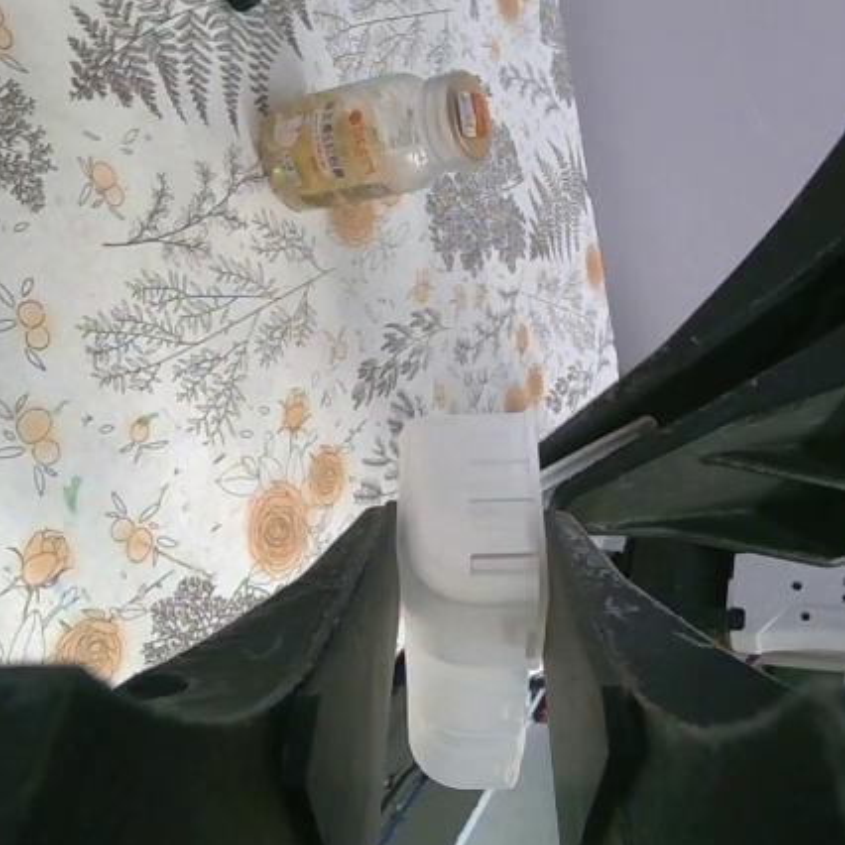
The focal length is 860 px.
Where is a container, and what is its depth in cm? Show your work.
Position in the image: (362, 141)
Opposite edges: (262, 167), (486, 111)
Size in pixels = sqrt((486 - 262)^2 + (167 - 111)^2) = 231 px
True size: about 10.3 cm
Depth = focal length * true size / size in pixels = 860 * 10.3 / 231 = 38.3 cm
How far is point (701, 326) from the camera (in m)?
0.190
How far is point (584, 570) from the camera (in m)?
0.109
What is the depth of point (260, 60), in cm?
38.4
